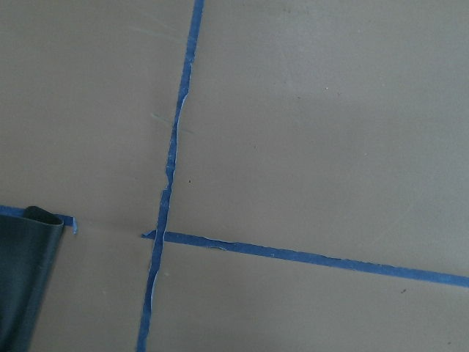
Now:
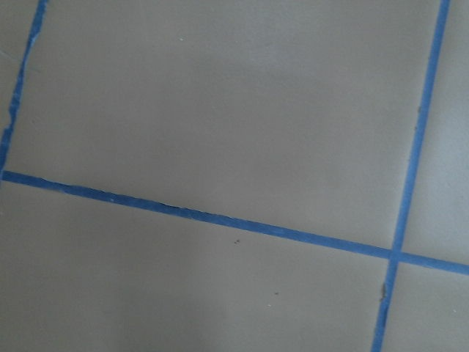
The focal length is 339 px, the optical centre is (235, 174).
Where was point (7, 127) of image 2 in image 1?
[166, 188]
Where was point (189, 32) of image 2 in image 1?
[336, 80]
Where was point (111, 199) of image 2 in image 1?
[272, 254]
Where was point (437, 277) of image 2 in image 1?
out of view
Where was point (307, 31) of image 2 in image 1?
[458, 68]
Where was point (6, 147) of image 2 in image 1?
[165, 209]
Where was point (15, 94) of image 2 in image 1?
[170, 156]
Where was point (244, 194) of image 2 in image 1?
[406, 242]
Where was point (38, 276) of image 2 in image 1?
[206, 335]
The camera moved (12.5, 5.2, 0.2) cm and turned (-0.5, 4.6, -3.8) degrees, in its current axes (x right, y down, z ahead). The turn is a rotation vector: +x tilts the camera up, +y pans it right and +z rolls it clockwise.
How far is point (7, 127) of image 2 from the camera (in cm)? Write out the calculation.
In image 1: (166, 188)
Lens distortion: small
Without the rotation = (166, 188) rotated by (0.5, -4.6, 3.8) degrees = (136, 180)
Disparity in x = 136 - 7 = 129 px
Pixels from centre = 136 - 235 = -99 px
Depth = (focal length × move right - pixels from centre × move ahead) / disparity = (339 × 12.5 - (-99) × 0.2) / 129 = (4237.5 - (-19.8)) / 129 = 4257.3 / 129 = 33.0 cm
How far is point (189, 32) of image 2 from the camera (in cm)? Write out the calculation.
In image 1: (336, 80)
Lens distortion: small
Without the rotation = (336, 80) rotated by (0.5, -4.6, 3.8) degrees = (313, 85)
Disparity in x = 313 - 189 = 124 px
Pixels from centre = 313 - 235 = 78 px
Depth = (focal length × move right - pixels from centre × move ahead) / disparity = (339 × 12.5 - 78 × 0.2) / 124 = (4237.5 - 15.6) / 124 = 4221.9 / 124 = 34.0 cm
